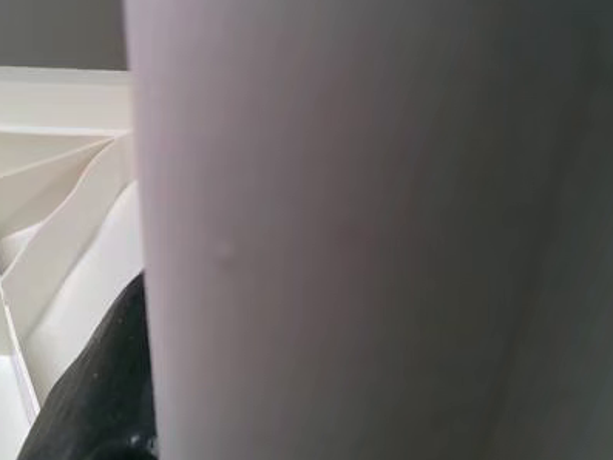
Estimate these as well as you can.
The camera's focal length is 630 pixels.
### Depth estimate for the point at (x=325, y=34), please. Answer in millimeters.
47

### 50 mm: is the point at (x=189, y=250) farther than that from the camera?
yes

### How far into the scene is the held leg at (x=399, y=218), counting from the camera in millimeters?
51

